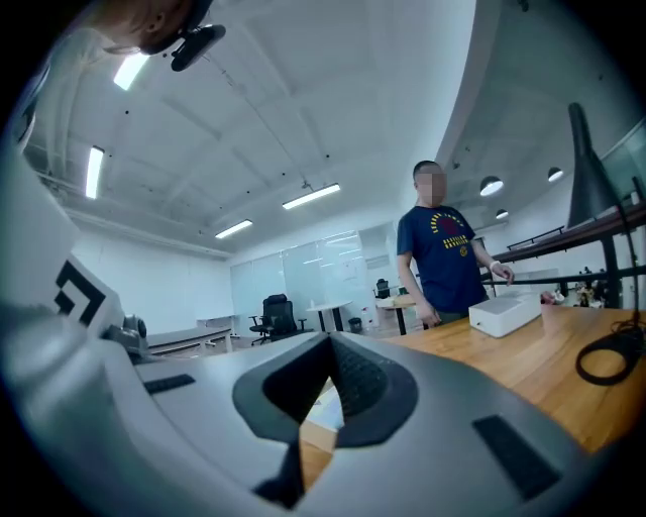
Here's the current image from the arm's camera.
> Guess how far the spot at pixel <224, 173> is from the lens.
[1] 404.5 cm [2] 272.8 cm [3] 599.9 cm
2
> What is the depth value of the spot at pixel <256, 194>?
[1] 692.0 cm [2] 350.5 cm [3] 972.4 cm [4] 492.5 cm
2
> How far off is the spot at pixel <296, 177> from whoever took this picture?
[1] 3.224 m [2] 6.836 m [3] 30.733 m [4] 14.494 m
1
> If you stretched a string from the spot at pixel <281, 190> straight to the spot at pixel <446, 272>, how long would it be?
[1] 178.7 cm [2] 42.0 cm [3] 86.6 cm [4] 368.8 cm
4
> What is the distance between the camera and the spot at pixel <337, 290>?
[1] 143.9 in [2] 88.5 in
1
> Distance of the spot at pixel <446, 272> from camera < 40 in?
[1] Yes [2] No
1
